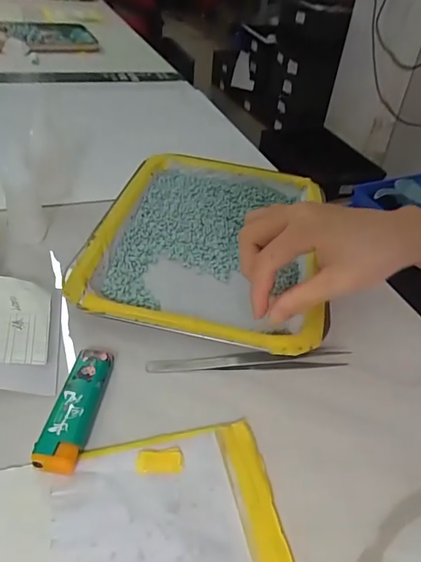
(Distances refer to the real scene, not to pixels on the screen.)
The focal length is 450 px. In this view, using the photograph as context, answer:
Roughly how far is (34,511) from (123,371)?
0.10m

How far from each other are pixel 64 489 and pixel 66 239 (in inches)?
9.06

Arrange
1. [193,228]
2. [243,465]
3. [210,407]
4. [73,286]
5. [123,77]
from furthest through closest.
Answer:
[123,77] > [193,228] > [73,286] > [210,407] > [243,465]

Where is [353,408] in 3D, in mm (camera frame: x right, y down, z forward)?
(90, 80, 284)

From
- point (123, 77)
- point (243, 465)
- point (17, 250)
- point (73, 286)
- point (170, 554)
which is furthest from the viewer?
point (123, 77)

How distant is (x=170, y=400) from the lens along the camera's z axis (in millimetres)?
278

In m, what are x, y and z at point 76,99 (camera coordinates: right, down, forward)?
(-0.223, -0.301, 0.748)

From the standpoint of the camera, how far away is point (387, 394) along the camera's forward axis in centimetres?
29.4

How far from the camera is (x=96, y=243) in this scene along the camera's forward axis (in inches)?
14.09

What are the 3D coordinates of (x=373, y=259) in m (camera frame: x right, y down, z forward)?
(0.105, -0.014, 0.289)

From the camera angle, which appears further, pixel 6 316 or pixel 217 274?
pixel 217 274

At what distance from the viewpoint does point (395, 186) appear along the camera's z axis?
79.64 inches

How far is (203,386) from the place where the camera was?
287 mm

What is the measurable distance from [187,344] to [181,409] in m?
0.05

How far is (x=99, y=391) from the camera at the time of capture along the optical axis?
0.27 metres

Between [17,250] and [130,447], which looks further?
[17,250]

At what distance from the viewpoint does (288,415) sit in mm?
277

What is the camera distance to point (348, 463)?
0.836ft

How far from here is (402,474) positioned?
0.25m

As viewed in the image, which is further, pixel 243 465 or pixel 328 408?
pixel 328 408

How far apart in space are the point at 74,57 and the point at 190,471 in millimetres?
892

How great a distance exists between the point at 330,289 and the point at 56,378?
0.18 metres

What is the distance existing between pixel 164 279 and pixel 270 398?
12.9 cm
